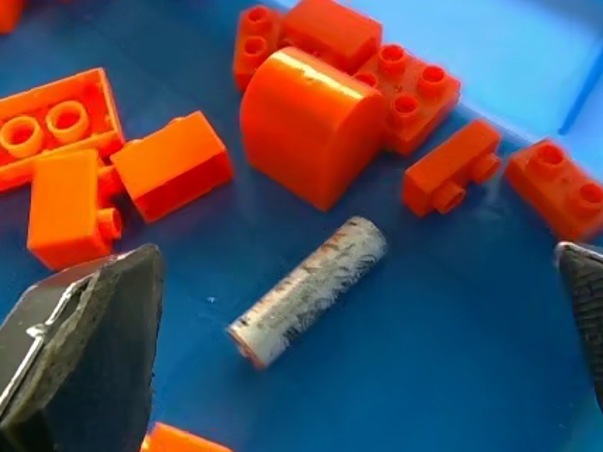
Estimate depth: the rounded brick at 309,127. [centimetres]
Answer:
The camera is 15 centimetres from the rounded brick at 309,127.
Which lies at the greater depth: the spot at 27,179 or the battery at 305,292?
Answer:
The spot at 27,179 is the farther one.
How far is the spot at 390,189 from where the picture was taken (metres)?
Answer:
That's 0.17 metres.
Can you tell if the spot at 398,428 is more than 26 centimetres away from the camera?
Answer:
no
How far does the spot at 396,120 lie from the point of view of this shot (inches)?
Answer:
That's 6 inches.
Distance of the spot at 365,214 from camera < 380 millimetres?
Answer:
yes
